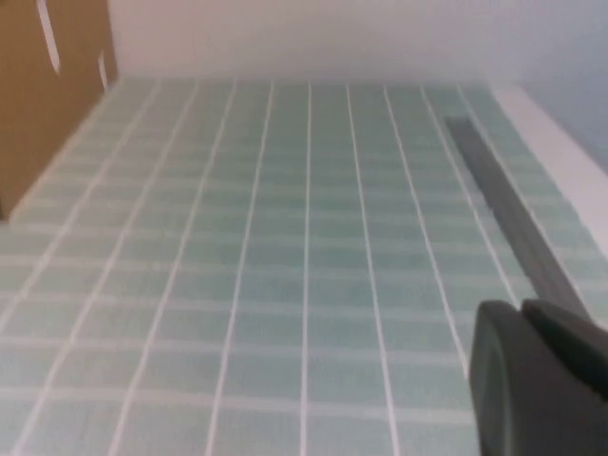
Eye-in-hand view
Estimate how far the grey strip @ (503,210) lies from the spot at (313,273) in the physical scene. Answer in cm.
19.5
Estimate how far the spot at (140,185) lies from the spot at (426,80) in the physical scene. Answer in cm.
43.2
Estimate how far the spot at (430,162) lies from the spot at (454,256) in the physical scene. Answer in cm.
16.3
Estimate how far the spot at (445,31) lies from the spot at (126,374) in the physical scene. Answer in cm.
59.9
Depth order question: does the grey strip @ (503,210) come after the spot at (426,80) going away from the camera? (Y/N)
N.
